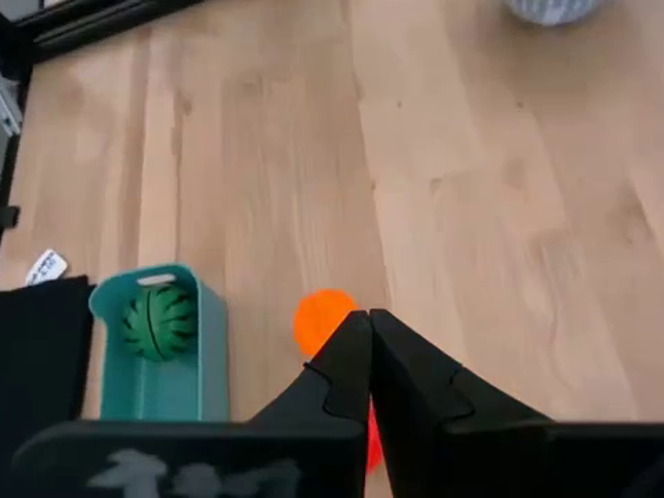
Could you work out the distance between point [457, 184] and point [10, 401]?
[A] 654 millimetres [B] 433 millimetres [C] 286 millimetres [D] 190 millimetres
[B]
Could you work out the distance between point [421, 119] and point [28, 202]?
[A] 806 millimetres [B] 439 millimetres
[B]
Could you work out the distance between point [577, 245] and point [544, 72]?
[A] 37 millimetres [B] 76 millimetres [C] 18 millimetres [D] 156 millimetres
[D]
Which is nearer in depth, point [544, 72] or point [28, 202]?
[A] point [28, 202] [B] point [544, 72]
[B]
